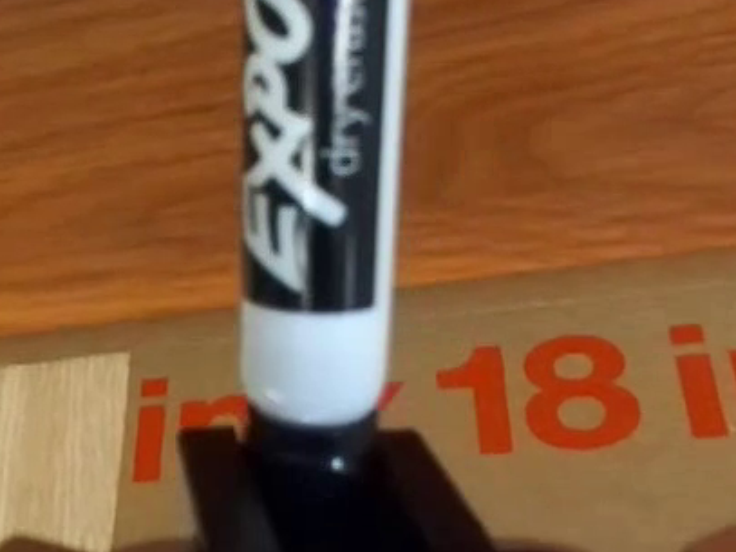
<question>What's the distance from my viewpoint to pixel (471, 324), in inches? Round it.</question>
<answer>13</answer>
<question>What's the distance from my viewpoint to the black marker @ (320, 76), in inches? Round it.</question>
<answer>5</answer>
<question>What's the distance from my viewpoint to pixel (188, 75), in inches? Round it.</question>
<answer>11</answer>
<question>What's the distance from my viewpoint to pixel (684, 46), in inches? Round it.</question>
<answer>11</answer>
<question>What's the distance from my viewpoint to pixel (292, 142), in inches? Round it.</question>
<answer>6</answer>
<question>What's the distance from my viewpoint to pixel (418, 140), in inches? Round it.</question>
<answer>12</answer>
